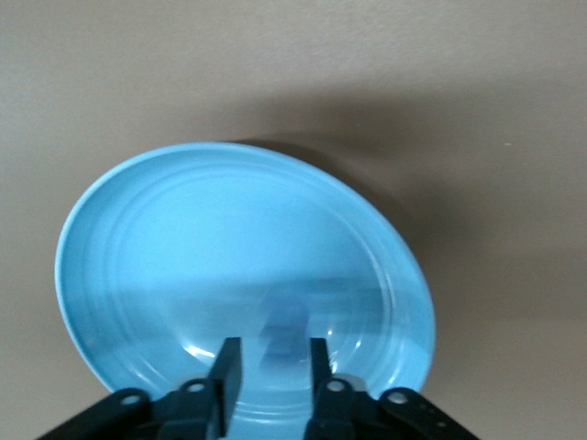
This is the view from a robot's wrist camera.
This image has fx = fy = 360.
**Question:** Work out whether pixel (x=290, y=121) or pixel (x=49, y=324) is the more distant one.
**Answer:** pixel (x=49, y=324)

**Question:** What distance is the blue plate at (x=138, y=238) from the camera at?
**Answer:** 18.8 centimetres

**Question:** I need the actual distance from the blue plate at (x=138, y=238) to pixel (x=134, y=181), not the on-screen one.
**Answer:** 3.8 centimetres

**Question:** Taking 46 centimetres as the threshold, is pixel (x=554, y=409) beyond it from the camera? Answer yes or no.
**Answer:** no

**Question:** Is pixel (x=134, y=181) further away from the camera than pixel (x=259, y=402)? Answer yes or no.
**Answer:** no

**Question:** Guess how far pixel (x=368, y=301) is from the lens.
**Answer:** 18.3 centimetres

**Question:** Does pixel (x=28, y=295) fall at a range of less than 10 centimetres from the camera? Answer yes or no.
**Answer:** no

